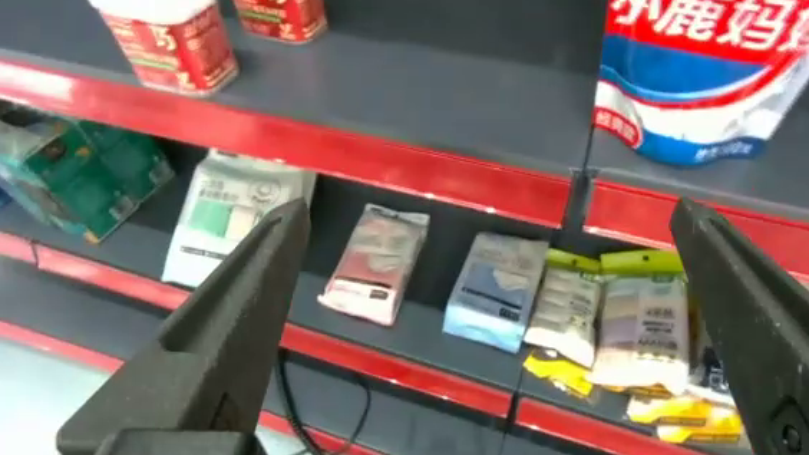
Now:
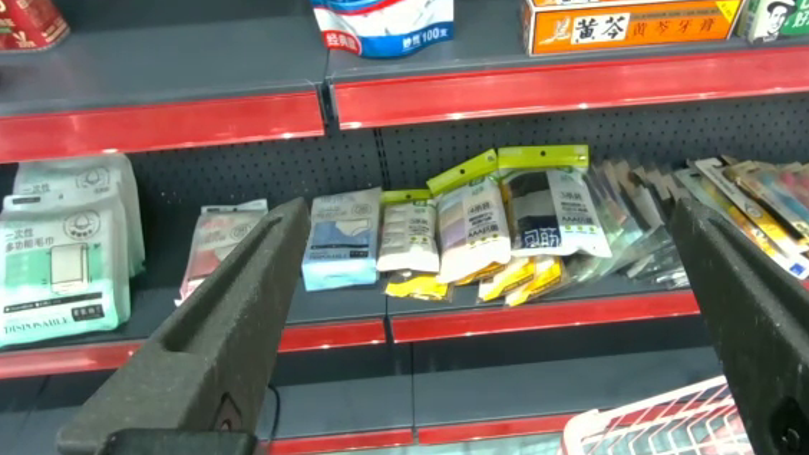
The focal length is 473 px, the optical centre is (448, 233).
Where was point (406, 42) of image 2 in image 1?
[701, 153]
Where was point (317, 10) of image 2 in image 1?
[602, 84]
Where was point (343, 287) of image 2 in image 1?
[480, 343]
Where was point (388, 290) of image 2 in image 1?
[526, 363]
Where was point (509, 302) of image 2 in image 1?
[661, 434]
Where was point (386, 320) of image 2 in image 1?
[515, 397]
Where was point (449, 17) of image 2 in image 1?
[763, 135]
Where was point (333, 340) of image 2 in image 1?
[454, 395]
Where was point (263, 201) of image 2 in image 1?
[426, 217]
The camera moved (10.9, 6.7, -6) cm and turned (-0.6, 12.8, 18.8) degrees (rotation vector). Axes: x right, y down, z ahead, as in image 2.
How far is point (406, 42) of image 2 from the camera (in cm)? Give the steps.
In image 1: (701, 153)
Lens distortion: small
Corrected for the turn = (701, 153) rotated by (0.6, -12.8, -18.8) degrees = (544, 99)
Disparity in x = 544 - 406 = 138 px
Pixels from centre = 544 - 448 = 96 px
Depth = (focal length * move right - pixels from centre * move ahead) / disparity = (473 * 10.9 - 96 * (-6)) / 138 = (5155.7 - (-576)) / 138 = 5731.7 / 138 = 41.5 cm
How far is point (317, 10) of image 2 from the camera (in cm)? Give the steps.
In image 1: (602, 84)
Lens distortion: small
Corrected for the turn = (602, 84) rotated by (0.6, -12.8, -18.8) degrees = (439, 60)
Disparity in x = 439 - 317 = 122 px
Pixels from centre = 439 - 448 = -9 px
Depth = (focal length * move right - pixels from centre * move ahead) / disparity = (473 * 10.9 - (-9) * (-6)) / 122 = (5155.7 - 54) / 122 = 5101.7 / 122 = 41.8 cm
